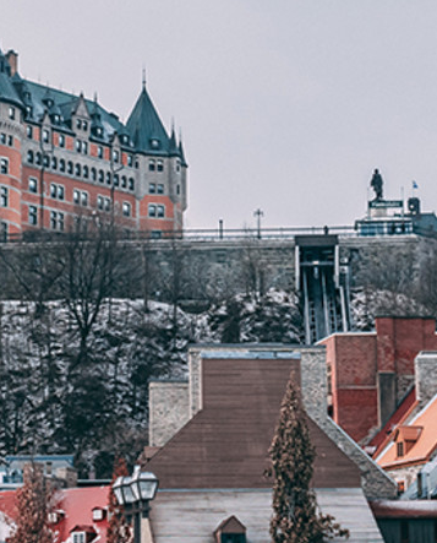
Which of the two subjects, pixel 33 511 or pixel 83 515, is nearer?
pixel 33 511

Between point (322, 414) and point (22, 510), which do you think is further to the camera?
point (322, 414)

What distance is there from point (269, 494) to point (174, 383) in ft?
45.1

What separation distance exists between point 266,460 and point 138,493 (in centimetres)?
3660

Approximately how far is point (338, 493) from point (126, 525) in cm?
1104

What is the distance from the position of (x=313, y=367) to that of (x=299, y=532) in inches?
862

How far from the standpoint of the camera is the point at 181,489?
6448 centimetres

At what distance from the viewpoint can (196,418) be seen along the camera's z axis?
66.8m

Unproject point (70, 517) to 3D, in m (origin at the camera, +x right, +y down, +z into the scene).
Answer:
(-7.27, 12.09, 79.58)

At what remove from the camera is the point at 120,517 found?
2247 inches

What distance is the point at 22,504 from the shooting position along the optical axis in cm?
5951

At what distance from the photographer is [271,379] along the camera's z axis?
230 feet

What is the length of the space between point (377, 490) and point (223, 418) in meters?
8.18

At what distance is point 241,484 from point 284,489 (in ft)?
39.3

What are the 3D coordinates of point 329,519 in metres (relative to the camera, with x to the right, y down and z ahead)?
(3.87, 8.59, 56.25)

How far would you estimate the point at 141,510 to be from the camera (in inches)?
1205

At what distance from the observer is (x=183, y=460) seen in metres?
65.2

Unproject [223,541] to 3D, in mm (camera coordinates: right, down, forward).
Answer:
(183, 10071, 60582)

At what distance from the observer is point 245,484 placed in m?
65.3

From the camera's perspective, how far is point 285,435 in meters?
53.9
